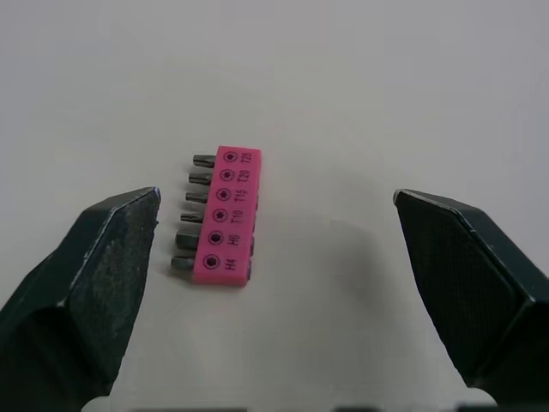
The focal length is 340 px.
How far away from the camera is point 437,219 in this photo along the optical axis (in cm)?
7.6

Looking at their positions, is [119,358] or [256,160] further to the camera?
[256,160]

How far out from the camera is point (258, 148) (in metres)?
0.129

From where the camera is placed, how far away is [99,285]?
0.062 metres

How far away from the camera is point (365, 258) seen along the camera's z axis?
4.20 inches

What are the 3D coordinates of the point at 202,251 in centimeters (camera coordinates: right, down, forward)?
(-2.2, 1.3, 10.1)

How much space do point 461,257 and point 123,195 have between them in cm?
7.8

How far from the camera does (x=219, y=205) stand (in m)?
0.108

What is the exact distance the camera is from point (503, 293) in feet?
0.191

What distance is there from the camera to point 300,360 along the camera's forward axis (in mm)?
91

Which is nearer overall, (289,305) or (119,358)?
(119,358)

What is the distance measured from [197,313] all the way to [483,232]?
7.6cm

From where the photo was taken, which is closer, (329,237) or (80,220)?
(80,220)

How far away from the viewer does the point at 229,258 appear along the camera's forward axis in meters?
0.100

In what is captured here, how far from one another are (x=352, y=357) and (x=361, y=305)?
0.015 meters

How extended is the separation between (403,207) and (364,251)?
0.021 metres

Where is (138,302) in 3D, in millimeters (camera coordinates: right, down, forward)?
(-33, 23, 80)

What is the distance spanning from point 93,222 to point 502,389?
0.274 ft

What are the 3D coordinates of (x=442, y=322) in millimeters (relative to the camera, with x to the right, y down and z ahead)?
(37, 26, 74)

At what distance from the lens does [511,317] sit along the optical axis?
5.7 centimetres

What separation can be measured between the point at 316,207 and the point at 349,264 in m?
0.023
